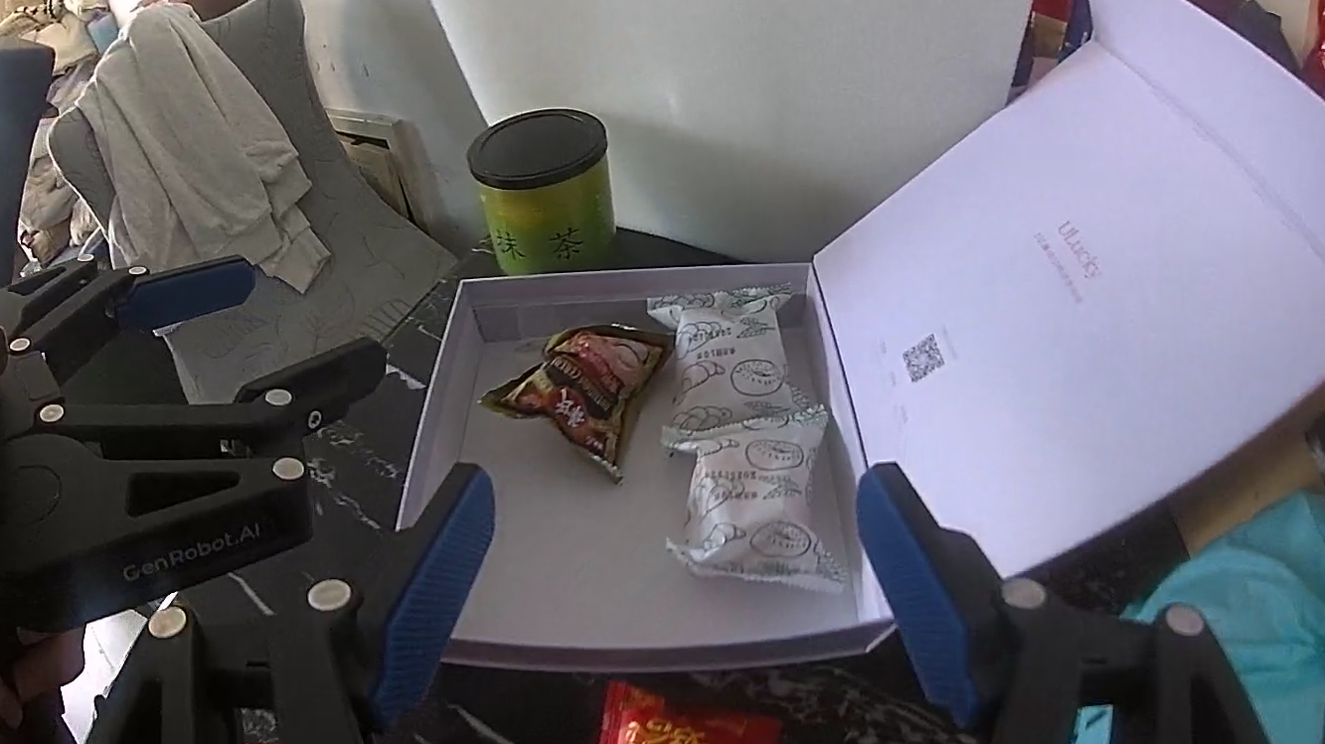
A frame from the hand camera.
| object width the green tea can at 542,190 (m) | 0.078 |
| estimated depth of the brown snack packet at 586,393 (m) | 0.326 |
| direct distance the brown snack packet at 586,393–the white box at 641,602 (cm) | 11.5 |
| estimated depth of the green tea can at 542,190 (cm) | 33.6 |
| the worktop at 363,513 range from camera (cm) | 31.8 |
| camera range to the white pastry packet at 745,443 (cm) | 29.6 |
